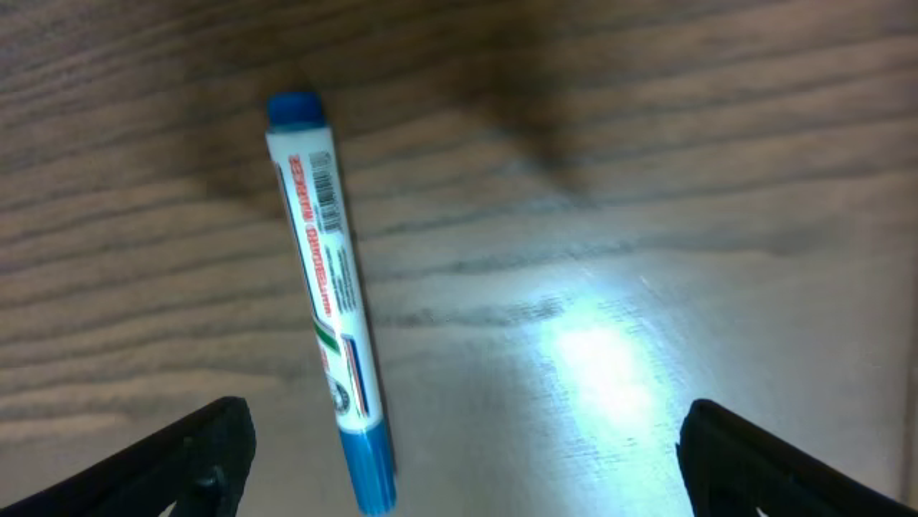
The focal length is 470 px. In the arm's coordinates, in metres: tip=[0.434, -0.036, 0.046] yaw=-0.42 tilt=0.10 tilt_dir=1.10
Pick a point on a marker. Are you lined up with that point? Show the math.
Marker: at (301, 145)
Going straight down, the gripper lands at: (458, 307)
Gap right in the image: about -0.038 m
Gap up in the image: about 0.052 m
Image right, in the arm's axes = (cos(yaw), sin(yaw)) = (cos(-0.42), sin(-0.42)) = (0.913, -0.408)
Image up, in the arm's axes = (-sin(yaw), cos(yaw)) = (0.408, 0.913)
Move = gap right * image right + gap up * image up = -0.038 * (0.913, -0.408) + 0.052 * (0.408, 0.913) = (-0.013, 0.063) m
Goal = tip + move = (0.434, -0.036) + (-0.013, 0.063) = (0.421, 0.027) m
Length of the move = sqrt((-0.013)^2 + 0.063^2) = 0.064 m
Lined up (within 0.02 m)? 0.064 >= 0.02, so no
